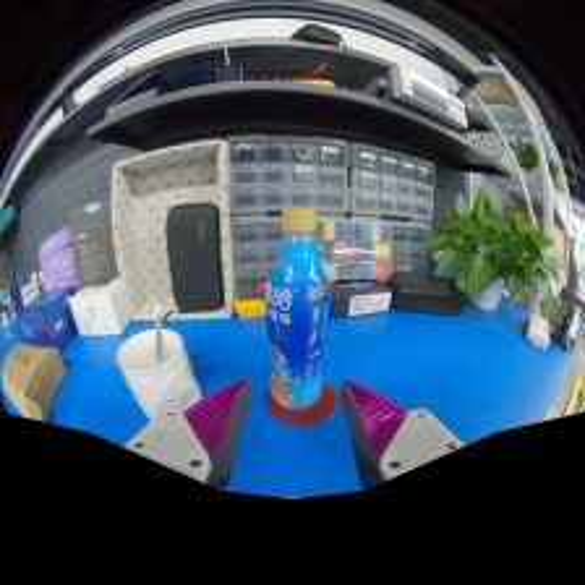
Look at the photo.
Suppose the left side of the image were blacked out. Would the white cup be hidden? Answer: Yes
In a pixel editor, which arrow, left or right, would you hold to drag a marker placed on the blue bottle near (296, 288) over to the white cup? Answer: Left
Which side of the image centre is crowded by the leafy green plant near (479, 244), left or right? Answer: Right
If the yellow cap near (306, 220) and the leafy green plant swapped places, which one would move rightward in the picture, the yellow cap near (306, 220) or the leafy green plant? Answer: The yellow cap
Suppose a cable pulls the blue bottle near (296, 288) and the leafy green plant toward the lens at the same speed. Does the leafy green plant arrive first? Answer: No
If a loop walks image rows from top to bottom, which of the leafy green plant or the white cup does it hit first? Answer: The leafy green plant
